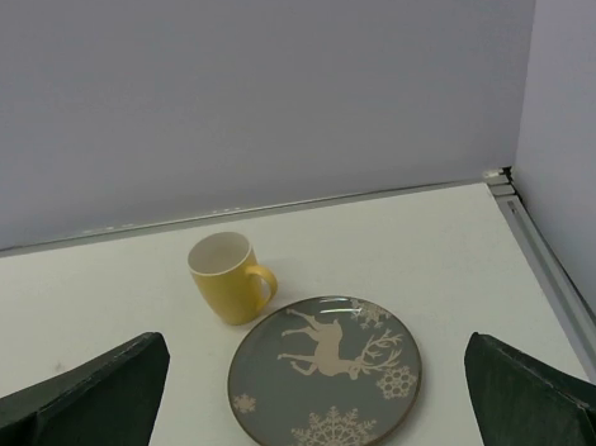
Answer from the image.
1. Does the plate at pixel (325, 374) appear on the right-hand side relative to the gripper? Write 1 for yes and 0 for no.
1
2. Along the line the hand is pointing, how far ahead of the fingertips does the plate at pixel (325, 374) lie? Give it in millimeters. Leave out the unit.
196
